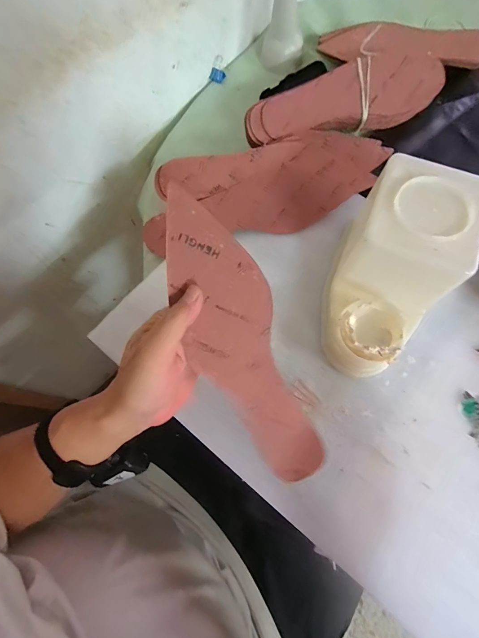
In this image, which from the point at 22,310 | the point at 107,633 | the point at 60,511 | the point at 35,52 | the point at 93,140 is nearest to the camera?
the point at 107,633

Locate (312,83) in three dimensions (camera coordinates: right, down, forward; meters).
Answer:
(0.096, -0.310, 0.428)

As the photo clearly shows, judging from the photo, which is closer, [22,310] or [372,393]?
[372,393]

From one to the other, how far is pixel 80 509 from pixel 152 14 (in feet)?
2.164

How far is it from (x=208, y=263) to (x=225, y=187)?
0.218 meters

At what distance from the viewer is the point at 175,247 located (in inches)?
9.60

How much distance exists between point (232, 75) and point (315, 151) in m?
0.260

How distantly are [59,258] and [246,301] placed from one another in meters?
0.451

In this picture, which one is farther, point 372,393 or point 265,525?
point 265,525

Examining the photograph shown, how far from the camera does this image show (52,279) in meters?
0.572

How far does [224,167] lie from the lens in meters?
0.420

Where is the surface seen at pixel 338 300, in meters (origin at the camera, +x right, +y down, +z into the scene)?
(0.105, -0.019, 0.336)

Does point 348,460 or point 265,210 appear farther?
point 265,210

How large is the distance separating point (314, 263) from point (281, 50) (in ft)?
1.305

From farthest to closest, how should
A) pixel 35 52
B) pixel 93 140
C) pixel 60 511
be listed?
pixel 93 140, pixel 60 511, pixel 35 52

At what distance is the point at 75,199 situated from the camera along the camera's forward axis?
0.501 m

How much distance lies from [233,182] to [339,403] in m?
0.310

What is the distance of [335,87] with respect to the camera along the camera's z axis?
16.96 inches

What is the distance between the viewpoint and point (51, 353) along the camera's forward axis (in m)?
0.692

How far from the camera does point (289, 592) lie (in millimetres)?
392

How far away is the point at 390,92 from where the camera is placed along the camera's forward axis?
0.444m

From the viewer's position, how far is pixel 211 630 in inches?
11.78

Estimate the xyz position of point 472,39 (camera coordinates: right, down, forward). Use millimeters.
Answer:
(344, -414, 490)
